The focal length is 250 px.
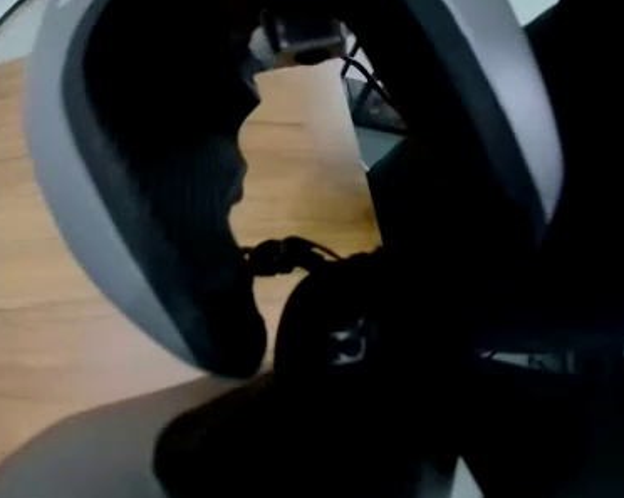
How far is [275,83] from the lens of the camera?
398 millimetres

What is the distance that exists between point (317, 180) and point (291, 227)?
84mm

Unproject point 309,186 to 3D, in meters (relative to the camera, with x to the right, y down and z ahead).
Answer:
(-0.005, -0.089, 0.358)

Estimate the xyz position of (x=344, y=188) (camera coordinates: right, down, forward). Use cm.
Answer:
(4.8, -9.1, 37.1)

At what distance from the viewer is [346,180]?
37.5 cm

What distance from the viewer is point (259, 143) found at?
13.99 inches

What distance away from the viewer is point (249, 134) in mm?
355

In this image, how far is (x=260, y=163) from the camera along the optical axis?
34.8 centimetres

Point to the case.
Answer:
[322, 383]

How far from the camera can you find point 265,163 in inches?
13.79

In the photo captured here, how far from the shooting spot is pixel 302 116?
390mm

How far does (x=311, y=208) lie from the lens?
0.350 metres

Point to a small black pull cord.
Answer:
(287, 255)
